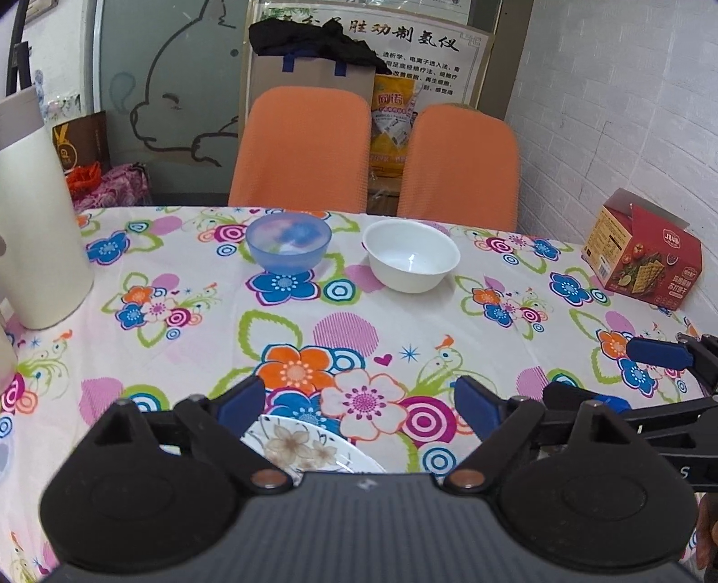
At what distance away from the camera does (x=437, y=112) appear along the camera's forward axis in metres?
0.832

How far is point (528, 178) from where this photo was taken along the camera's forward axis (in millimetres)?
1066

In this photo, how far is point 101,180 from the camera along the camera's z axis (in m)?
1.054

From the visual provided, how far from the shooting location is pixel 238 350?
0.964ft

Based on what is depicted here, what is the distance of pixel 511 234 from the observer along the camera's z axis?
55.3 centimetres

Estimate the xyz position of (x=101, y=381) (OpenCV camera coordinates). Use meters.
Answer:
(-0.238, 0.080, 0.235)

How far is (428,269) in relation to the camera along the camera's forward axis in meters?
0.424

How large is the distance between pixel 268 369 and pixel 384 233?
222mm

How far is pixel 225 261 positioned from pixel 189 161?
4.043 feet

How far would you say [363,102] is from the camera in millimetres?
786

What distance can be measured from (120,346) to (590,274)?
686 mm

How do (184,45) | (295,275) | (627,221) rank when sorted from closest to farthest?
(295,275) < (627,221) < (184,45)

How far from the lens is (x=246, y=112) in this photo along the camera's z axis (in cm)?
112.2

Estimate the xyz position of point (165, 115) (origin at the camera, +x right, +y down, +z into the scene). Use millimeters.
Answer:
(-853, -773, 1152)

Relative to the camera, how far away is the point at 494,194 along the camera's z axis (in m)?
0.922

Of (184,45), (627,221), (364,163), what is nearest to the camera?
(627,221)

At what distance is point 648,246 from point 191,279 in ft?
2.196

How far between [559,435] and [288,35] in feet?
3.992

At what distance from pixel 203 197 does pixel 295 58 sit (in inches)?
31.82

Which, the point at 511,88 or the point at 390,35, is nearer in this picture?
the point at 390,35

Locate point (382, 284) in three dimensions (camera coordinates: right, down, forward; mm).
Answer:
(28, -9, 394)

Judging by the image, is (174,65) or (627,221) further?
(174,65)

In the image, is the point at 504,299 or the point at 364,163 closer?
the point at 504,299
